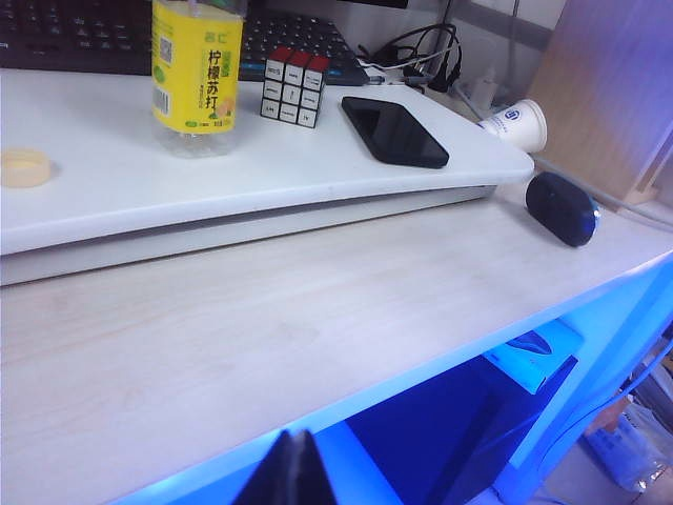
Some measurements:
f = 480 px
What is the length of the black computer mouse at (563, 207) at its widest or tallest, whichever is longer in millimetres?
about 91 millimetres
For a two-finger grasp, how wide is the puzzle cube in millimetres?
about 56 millimetres
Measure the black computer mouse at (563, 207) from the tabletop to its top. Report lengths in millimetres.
about 53 millimetres
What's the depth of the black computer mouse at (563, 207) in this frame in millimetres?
about 527 millimetres
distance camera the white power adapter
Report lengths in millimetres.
about 795 millimetres
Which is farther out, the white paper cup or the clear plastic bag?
the clear plastic bag
